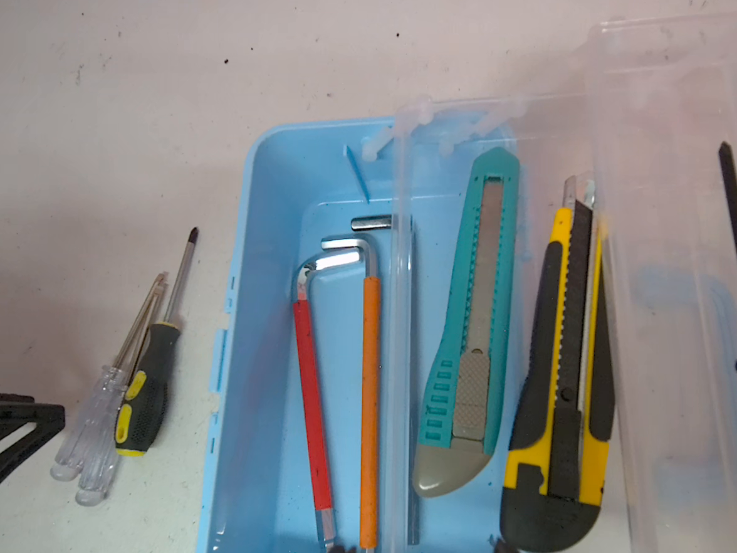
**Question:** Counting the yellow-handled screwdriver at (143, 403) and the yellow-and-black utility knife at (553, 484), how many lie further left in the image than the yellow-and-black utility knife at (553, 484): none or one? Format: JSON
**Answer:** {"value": "one"}

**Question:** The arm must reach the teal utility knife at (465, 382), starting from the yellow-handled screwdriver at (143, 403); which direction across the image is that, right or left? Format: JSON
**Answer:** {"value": "right"}

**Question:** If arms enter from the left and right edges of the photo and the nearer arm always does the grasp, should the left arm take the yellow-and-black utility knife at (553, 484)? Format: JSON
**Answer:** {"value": "no"}

